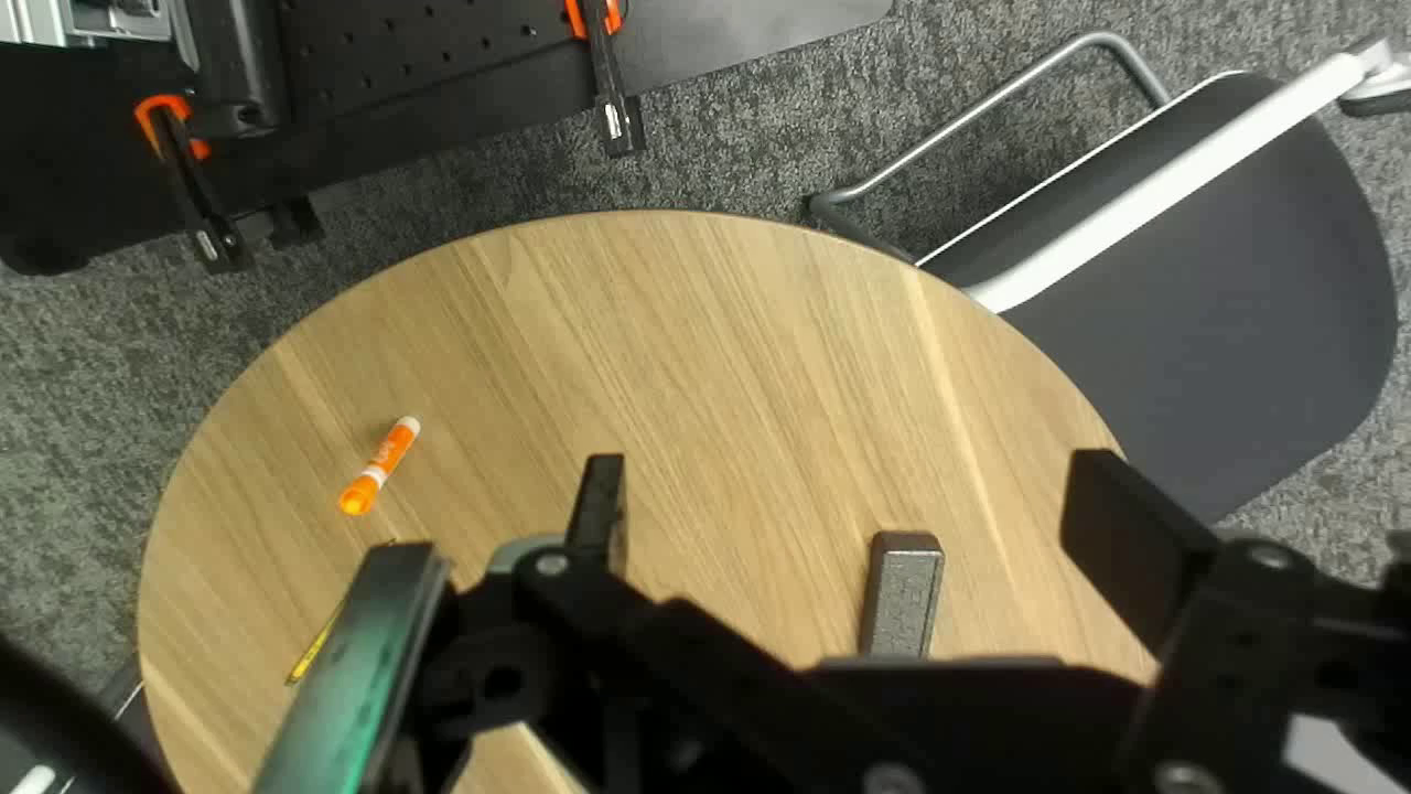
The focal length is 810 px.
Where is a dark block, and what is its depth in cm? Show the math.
Pixel: (903, 601)
Endpoints: (864, 591), (938, 600)
Span in the image = sqrt((938 - 864)^2 + (600 - 591)^2) = 75 px
Actual span: about 5.9 cm
Distance from the camera = focal length * actual span / span in the image = 810 * 5.9 / 75 = 63.7 cm
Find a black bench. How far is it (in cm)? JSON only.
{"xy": [429, 45], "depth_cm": 53.4}
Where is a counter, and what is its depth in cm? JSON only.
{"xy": [707, 387], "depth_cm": 61.6}
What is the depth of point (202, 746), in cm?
72.8
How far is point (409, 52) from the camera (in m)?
0.535
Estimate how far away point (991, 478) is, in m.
0.645
